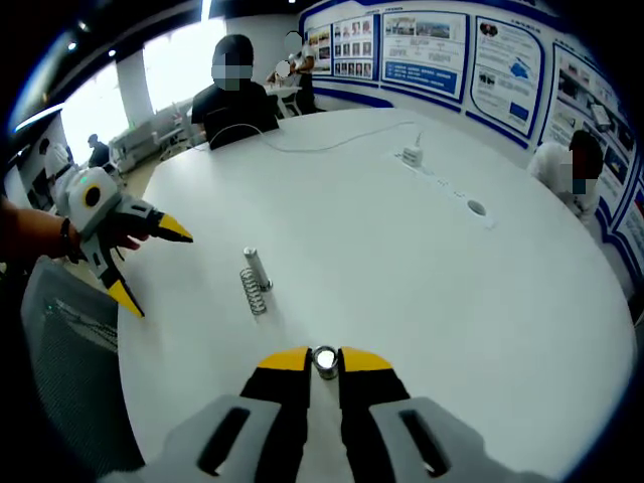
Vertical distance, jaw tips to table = 54 millimetres
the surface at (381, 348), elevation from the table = 0 millimetres
